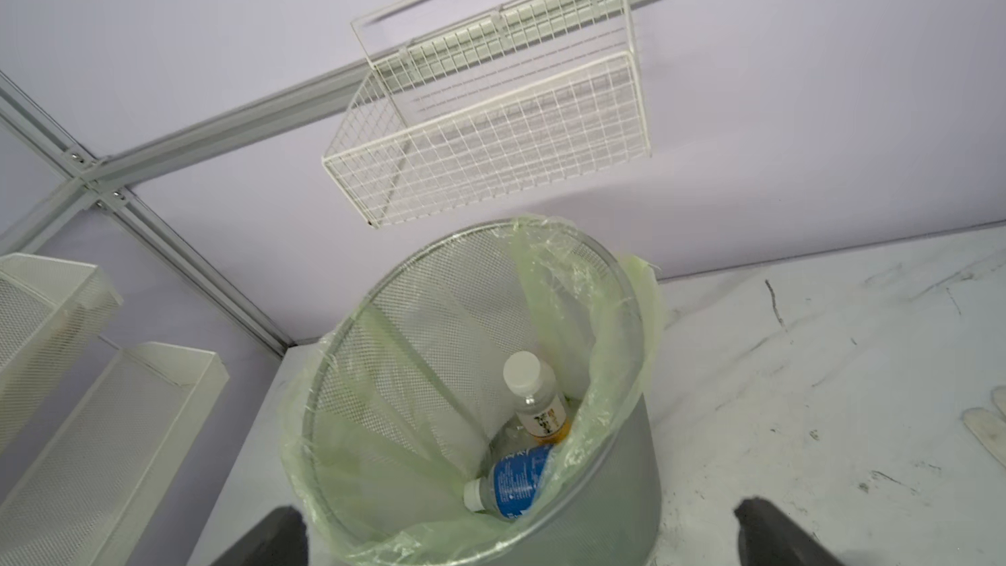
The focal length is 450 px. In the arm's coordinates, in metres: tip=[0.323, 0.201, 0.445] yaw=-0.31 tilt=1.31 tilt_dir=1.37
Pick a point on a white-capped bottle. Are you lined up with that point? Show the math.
White-capped bottle: at (534, 398)
Going straight down, the gripper lands: below the picture
Error right in the picture ≈ -0.093 m
Error up in the picture ≈ 0.215 m
Picture right, in the arm's axes = (cos(yaw), sin(yaw)) = (cos(-0.31), sin(-0.31)) = (0.952, -0.305)
Picture up, in the arm's axes = (-sin(yaw), cos(yaw)) = (0.305, 0.952)
Move = error right × picture right + error up × picture up = -0.093 × (0.952, -0.305) + 0.215 × (0.305, 0.952) = (-0.023, 0.233) m
Goal = tip + move = (0.323, 0.201) + (-0.023, 0.233) = (0.300, 0.434) m
Length of the move = √((-0.023)² + 0.233²) = 0.234 m
Lined up (within 0.02 m)? 0.234 ≥ 0.02, so no
